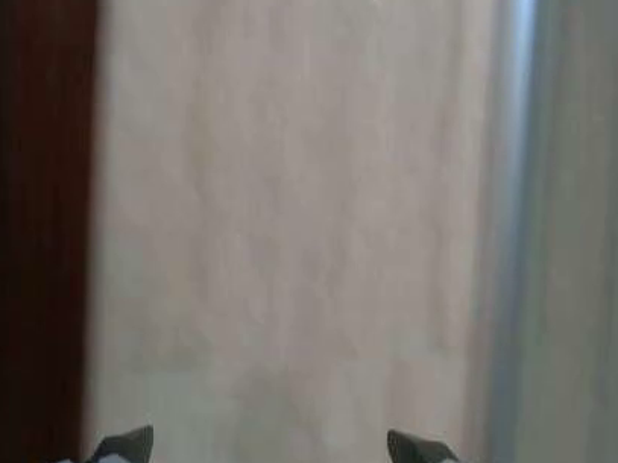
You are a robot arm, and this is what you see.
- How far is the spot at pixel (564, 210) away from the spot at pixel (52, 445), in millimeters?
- Best guess: 653 mm.
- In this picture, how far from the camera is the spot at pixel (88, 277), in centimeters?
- That's 32.1 cm.
